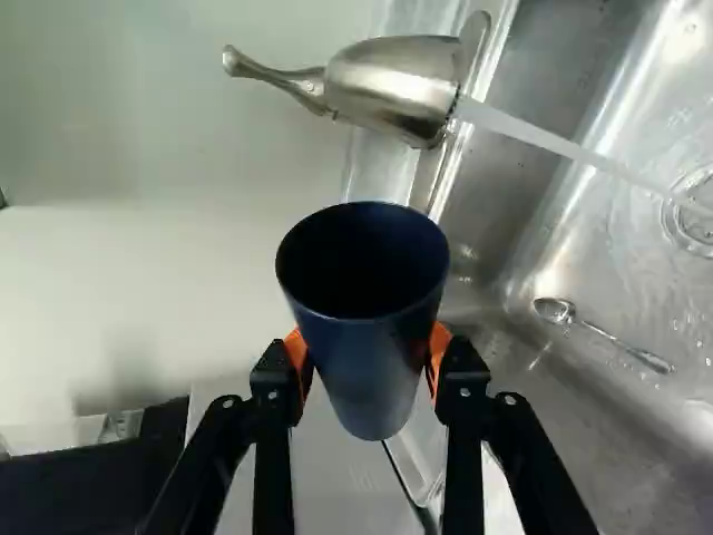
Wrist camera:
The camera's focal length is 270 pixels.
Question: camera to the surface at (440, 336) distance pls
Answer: 15.7 centimeters.

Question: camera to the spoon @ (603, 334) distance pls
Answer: 37.3 centimeters.

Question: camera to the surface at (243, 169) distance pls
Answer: 39.4 centimeters.

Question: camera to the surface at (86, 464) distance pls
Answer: 34.9 centimeters.

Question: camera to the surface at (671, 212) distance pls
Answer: 31.7 centimeters.

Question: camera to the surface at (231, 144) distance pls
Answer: 37.2 centimeters.

